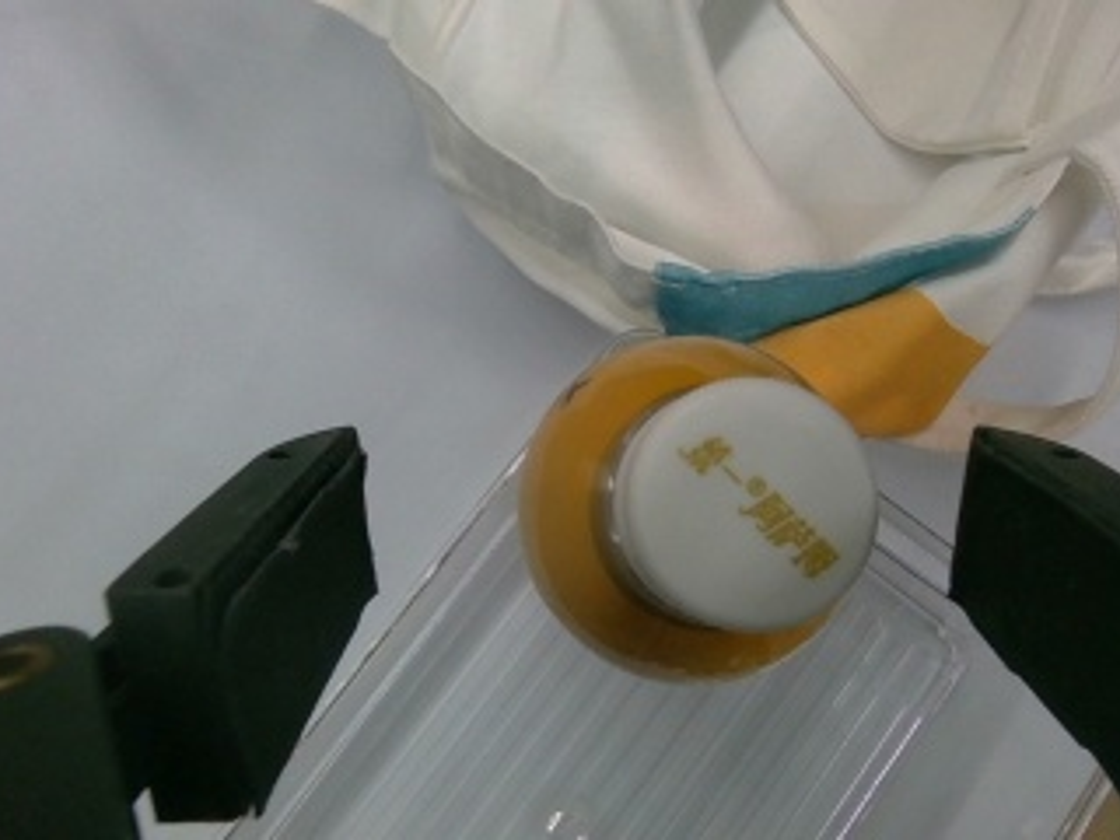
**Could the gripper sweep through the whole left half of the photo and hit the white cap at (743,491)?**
no

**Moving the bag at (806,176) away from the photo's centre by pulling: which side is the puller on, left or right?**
right

